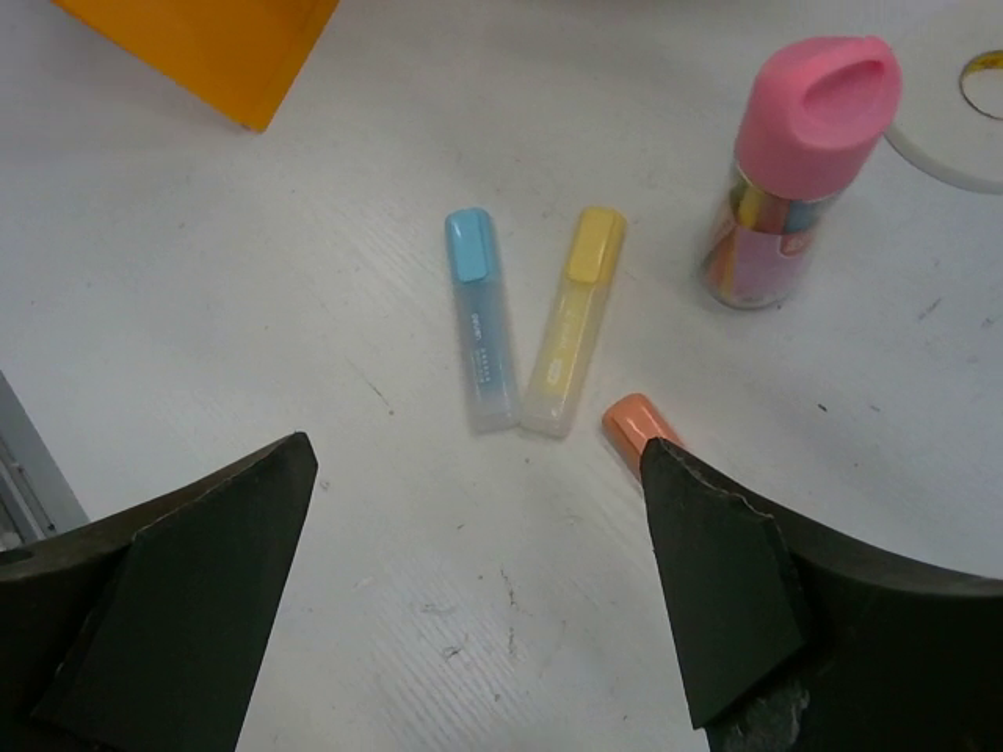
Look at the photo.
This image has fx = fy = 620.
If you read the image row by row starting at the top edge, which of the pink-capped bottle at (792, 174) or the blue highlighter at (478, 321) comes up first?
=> the pink-capped bottle
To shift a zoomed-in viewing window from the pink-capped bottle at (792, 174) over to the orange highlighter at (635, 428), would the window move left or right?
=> left
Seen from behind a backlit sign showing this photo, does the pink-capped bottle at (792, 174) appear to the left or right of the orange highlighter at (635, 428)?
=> left
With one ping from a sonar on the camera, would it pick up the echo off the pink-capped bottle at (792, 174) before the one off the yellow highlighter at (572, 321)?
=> yes
